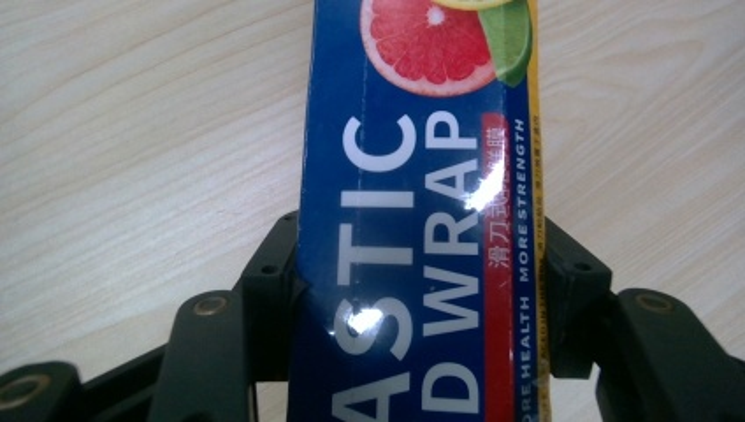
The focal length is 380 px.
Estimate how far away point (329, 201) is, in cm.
7.6
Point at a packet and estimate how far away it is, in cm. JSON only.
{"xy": [420, 347], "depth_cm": 7.0}
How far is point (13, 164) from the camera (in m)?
0.163
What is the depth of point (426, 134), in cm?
7.8
